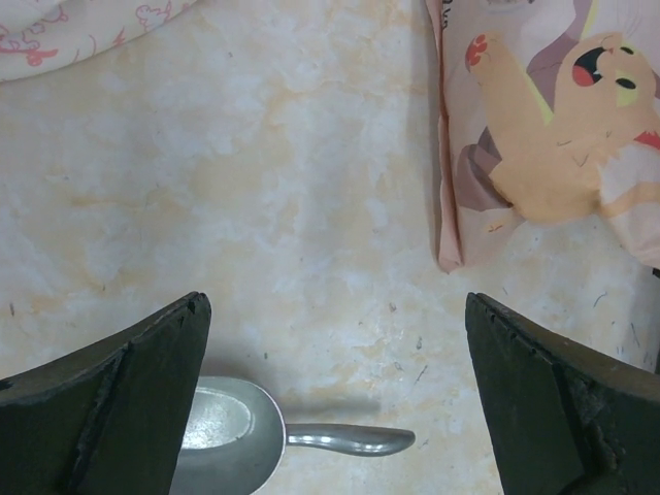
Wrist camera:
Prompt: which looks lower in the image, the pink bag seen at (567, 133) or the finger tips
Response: In the image, the finger tips appear lower than the pink bag seen at (567, 133).

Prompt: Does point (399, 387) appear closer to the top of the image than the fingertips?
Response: No.

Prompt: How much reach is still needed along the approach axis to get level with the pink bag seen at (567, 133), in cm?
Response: Around 16.3cm forward.

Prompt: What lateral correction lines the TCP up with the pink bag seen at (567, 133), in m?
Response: Probably 0.151m to the right.

